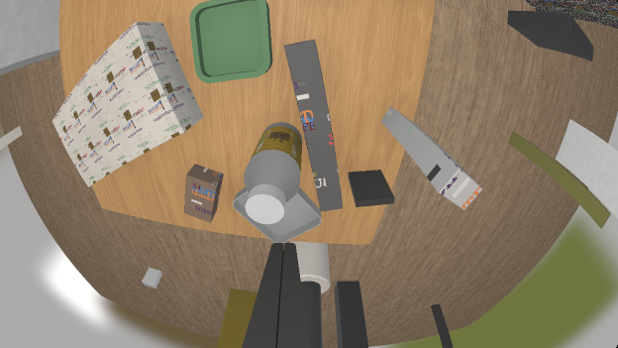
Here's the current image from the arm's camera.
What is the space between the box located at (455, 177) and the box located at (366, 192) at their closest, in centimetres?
~5.5 cm
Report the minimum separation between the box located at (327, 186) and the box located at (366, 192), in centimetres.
~1.5 cm
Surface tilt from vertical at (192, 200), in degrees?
~90 degrees
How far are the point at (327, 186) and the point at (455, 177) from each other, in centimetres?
~13.0 cm
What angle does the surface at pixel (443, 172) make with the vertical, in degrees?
~0 degrees
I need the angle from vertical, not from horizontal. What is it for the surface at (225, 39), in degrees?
~90 degrees
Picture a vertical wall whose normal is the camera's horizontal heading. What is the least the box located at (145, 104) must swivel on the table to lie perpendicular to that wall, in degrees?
~72 degrees
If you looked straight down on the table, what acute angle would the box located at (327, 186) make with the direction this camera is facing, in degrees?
~11 degrees
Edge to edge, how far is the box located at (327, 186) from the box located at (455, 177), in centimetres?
~6.3 cm
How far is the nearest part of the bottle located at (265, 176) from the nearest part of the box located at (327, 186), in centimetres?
~0.9 cm
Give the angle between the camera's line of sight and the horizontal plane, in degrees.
~58 degrees
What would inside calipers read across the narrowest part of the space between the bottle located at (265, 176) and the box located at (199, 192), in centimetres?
~7.1 cm
